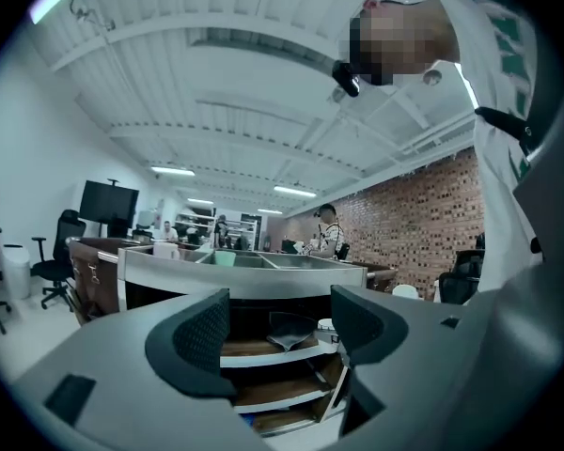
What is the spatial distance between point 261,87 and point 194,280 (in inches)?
66.79

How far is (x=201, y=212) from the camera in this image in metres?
4.742

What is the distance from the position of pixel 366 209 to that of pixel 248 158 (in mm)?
3060

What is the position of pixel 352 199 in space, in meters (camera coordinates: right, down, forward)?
(1.902, -0.681, 3.527)

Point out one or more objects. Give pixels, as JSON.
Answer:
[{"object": "brick wall", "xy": [415, 223]}]

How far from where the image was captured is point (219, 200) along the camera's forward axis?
15.460 feet

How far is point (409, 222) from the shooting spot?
202.0cm

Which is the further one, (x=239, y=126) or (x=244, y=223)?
(x=244, y=223)

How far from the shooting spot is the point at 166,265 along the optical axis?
0.281 m

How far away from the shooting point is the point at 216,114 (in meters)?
1.734

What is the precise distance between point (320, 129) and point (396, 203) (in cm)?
200.9

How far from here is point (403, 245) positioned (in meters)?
2.089

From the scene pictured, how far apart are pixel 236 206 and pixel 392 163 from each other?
15.741 feet

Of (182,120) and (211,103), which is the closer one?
(211,103)

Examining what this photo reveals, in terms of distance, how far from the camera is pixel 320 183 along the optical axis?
4.231 metres

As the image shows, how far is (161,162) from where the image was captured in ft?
10.391

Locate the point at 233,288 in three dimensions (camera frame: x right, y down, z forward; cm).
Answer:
(-11.9, 15.8, 32.7)

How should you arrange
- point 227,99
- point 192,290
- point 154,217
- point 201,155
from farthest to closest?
point 154,217 → point 201,155 → point 227,99 → point 192,290
